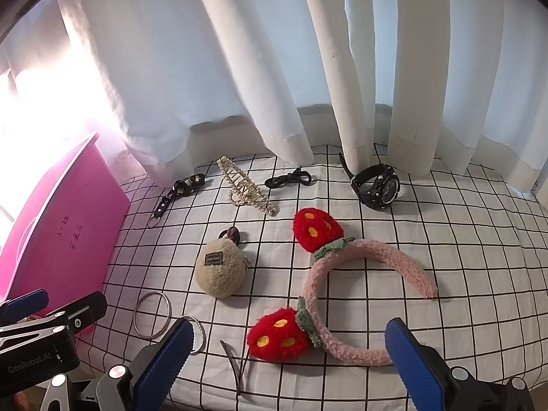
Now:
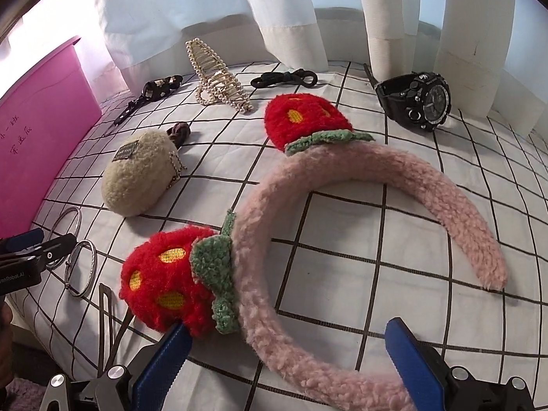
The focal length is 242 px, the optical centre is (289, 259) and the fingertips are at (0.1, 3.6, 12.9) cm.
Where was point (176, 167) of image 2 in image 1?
[246, 263]
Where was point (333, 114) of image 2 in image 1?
[332, 226]
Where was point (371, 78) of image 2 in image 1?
[345, 168]
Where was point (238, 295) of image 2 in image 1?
[318, 331]
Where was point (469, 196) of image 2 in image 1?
[414, 248]
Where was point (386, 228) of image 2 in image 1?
[368, 281]
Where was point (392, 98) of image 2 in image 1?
[363, 195]
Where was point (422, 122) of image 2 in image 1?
[382, 205]
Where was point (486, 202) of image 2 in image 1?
[426, 247]
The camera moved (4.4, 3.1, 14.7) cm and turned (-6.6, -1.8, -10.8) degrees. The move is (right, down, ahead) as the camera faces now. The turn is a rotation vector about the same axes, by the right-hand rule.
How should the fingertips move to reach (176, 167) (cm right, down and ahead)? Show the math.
Match in image 1: (246, 263)
Lens distortion: too large to triangulate
Depth ≈ 16.4 cm
Right of the camera ≈ -8.8 cm
Down from the camera ≈ -7.2 cm
From the fingertips = (right, down, depth) − fingertips = (-8.8, -7.2, 16.4) − (0.1, 3.6, 12.9) = (-8.9, -10.8, 3.5) cm
If I closed now, would that point be between the fingertips? no
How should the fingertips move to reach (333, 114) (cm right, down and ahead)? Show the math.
Match in image 1: (332, 226)
Lens distortion: too large to triangulate
Depth ≈ 13.5 cm
Right of the camera ≈ 2.8 cm
Down from the camera ≈ -9.4 cm
From the fingertips = (right, down, depth) − fingertips = (2.8, -9.4, 13.5) − (0.1, 3.6, 12.9) = (2.7, -13.0, 0.6) cm
If I closed now, would that point be between the fingertips? no
